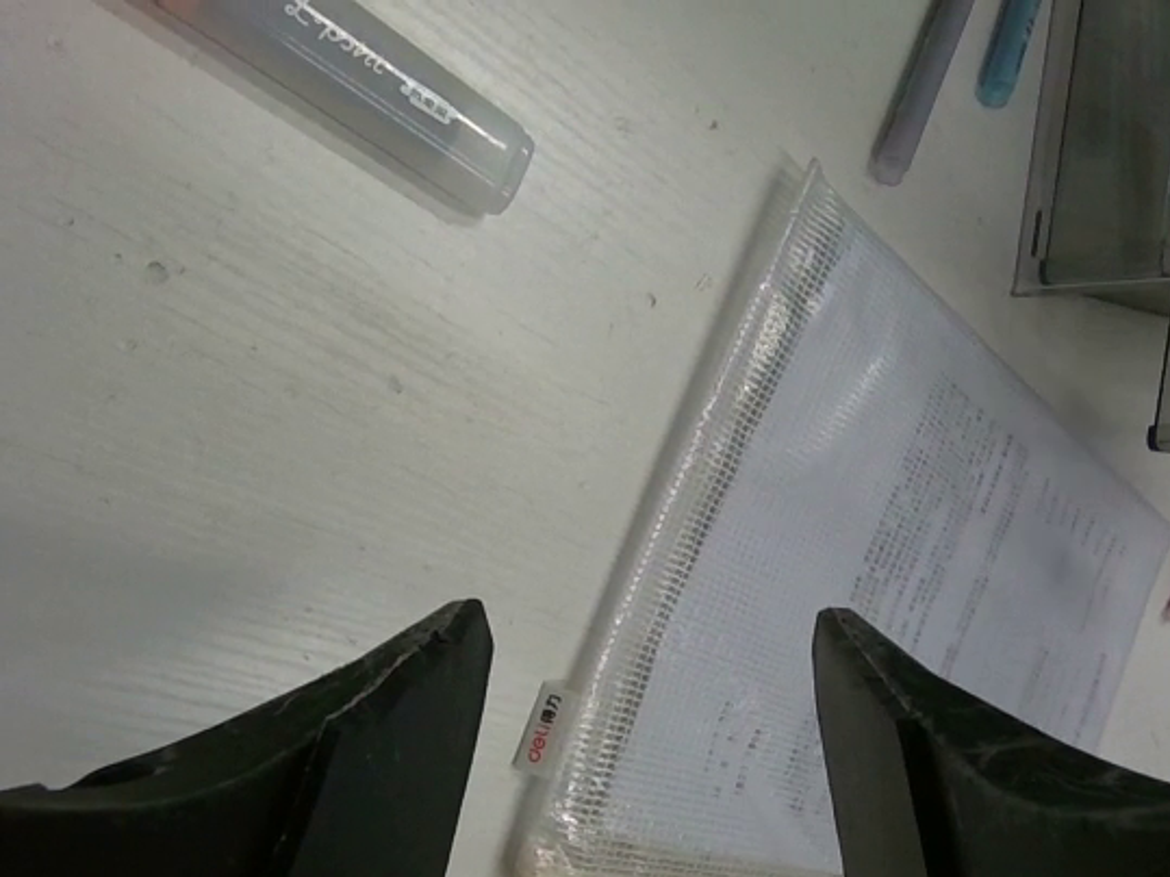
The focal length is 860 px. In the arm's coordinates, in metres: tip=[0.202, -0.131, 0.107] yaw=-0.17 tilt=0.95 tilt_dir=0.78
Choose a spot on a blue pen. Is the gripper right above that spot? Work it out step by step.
Blue pen: pixel (1010, 37)
Spot straight below the gripper: (434, 549)
Gap right in the picture ≈ 0.220 m
Gap up in the picture ≈ 0.170 m
Picture right, in the arm's axes = (cos(yaw), sin(yaw)) = (cos(-0.17), sin(-0.17)) = (0.986, -0.169)
Picture up, in the arm's axes = (-sin(yaw), cos(yaw)) = (0.169, 0.986)
Move = gap right × picture right + gap up × picture up = 0.220 × (0.986, -0.169) + 0.170 × (0.169, 0.986) = (0.246, 0.130) m
New position = tip + move = (0.202, -0.131) + (0.246, 0.130) = (0.448, -0.001) m
Length of the move = √(0.246² + 0.130²) = 0.278 m
Lined up (within 0.02 m)? 0.278 ≥ 0.02, so no
